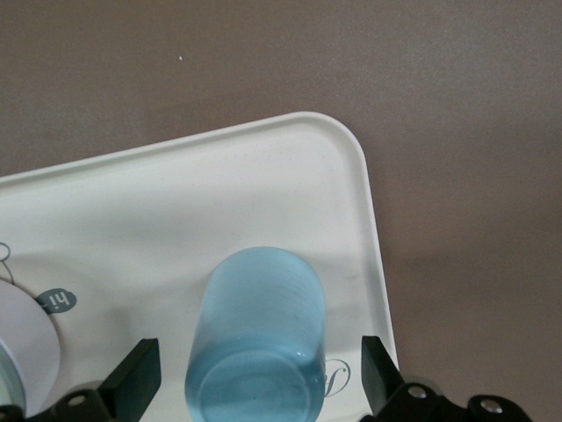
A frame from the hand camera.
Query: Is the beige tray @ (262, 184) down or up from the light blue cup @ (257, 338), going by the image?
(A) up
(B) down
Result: (A) up
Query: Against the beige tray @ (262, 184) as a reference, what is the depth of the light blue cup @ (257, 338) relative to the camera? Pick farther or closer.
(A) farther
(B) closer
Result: (B) closer
